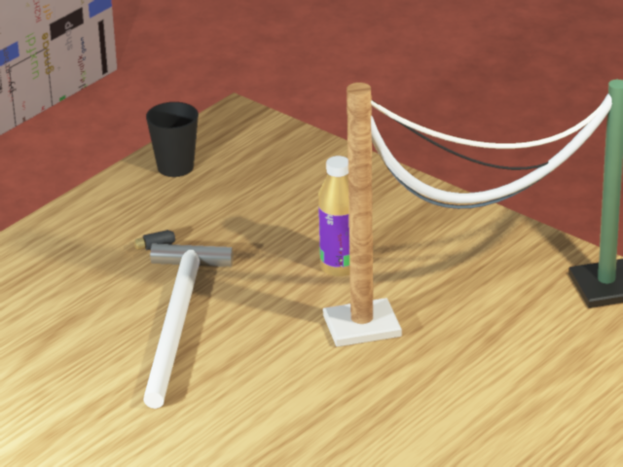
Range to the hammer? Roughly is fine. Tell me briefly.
Depth: 10 feet.
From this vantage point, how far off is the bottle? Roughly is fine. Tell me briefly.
Roughly 10 feet from the viewpoint.
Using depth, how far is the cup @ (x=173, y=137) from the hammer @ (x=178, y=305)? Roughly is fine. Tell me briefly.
approx 1 foot
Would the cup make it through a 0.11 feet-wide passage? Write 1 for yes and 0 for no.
0
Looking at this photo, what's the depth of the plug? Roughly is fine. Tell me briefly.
Somewhere near 10 feet.
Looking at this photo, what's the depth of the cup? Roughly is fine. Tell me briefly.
Maybe 11 feet.
